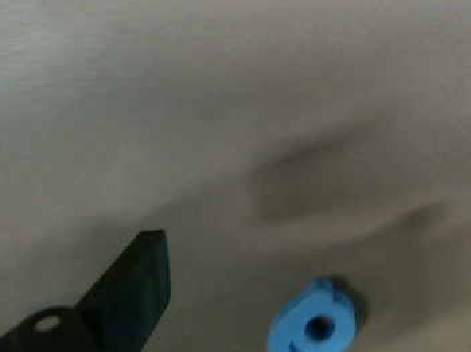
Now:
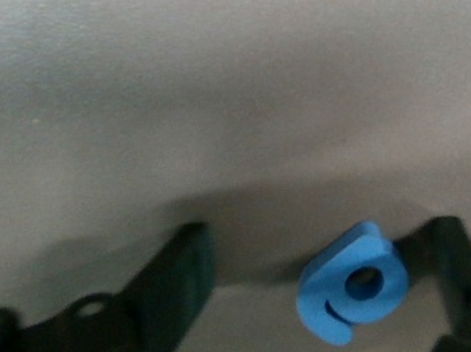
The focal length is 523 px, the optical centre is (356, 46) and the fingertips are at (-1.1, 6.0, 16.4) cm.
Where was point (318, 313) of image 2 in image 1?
out of view
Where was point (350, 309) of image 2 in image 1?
[311, 348]
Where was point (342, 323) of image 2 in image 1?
out of view
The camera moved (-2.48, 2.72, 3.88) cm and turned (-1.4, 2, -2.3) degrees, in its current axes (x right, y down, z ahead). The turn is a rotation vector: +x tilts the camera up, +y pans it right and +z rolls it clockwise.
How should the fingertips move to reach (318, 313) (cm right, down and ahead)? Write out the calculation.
In image 1: out of view, so can't triangulate
Depth by eye ≈ 14.4 cm
Right of the camera = (x − centre x) × depth ÷ focal length = (318 − 356) × 14.4 ÷ 523 = -1.0 cm
Down from the camera = (y − centre y) × depth ÷ focal length = (313 − 46) × 14.4 ÷ 523 = 7.4 cm
From the fingertips = (right, down, depth) − fingertips = (-1.0, 7.4, 14.4) − (-1.1, 6.0, 16.4) = (0.1, 1.4, -2.0) cm
If I closed now, would that point be between the fingertips? maybe
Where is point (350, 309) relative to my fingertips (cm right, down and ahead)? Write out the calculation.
In image 1: (311, 348)
Lens distortion: small
With the camera's turn undone = (311, 348) rotated by (1.4, -2, 2.3) degrees = (282, 330)
Disparity in x = 282 − 350 = -68 px
Pixels from centre = 282 − 356 = -74 px
Depth = (focal length × move right − pixels from centre × move ahead) ÷ disparity = (523 × (-2.48) − (-74) × 3.88) ÷ (-68) = (-1297.04 − (-287.12)) ÷ (-68) = -1009.92 ÷ (-68) = 14.9 cm
Right of the camera = (x − centre x) × depth ÷ focal length = (350 − 356) × 14.9 ÷ 523 = -0.2 cm
Down from the camera = (y − centre y) × depth ÷ focal length = (309 − 46) × 14.9 ÷ 523 = 7.5 cm
From the fingertips = (right, down, depth) − fingertips = (-0.2, 7.5, 14.9) − (-1.1, 6.0, 16.4) = (0.9, 1.5, -1.5) cm
If I closed now, would that point be between the fingertips? maybe
